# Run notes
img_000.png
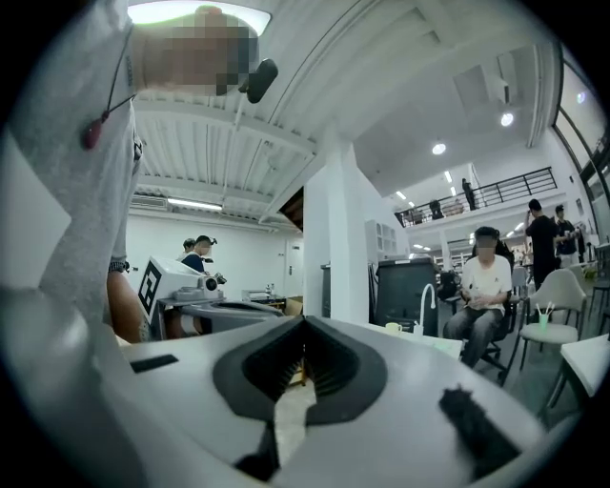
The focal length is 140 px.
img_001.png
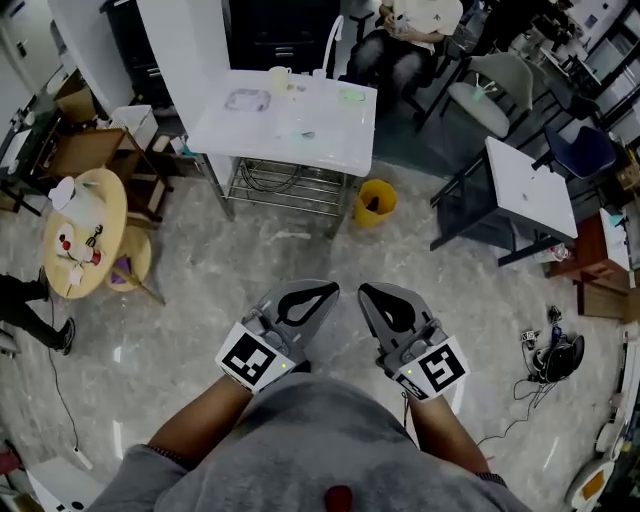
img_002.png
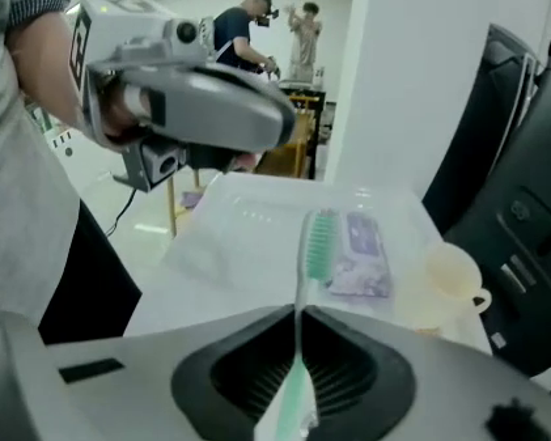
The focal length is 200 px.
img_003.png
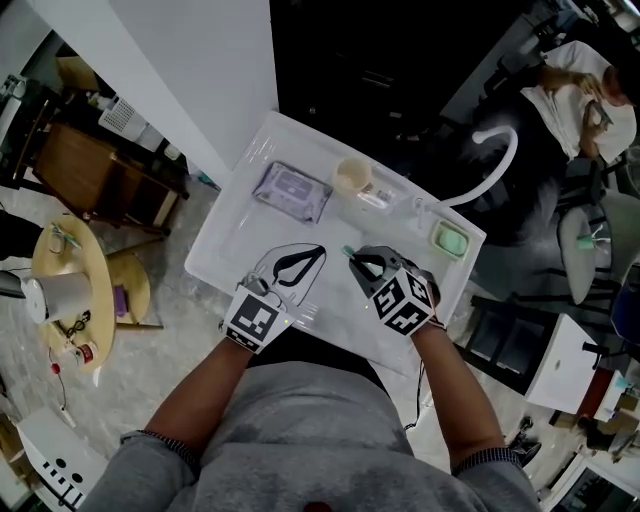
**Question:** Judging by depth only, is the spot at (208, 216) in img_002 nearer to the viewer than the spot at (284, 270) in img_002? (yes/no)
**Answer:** no

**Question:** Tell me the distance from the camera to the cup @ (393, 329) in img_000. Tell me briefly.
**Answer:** Maybe 2.5 ft.

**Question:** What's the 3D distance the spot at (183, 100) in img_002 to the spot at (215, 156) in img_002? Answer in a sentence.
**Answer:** I'd say 0.2 ft.

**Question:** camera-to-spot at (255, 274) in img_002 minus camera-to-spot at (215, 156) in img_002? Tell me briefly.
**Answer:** Around 0.5 ft deeper.

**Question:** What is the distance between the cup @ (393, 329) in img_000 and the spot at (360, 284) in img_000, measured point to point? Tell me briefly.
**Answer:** roughly 1.3 ft

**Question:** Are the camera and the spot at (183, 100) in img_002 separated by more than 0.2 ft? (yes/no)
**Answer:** yes

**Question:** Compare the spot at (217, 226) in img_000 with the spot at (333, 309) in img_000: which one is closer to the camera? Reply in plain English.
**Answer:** The spot at (333, 309) in img_000, by the look of it.

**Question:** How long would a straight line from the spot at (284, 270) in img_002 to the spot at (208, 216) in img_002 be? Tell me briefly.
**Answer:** Somewhere around 0.6 ft.

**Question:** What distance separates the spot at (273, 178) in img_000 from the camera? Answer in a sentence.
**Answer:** It's about 8.2 ft away.

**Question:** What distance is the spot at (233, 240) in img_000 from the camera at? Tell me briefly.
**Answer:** Looks like 12.3 ft.

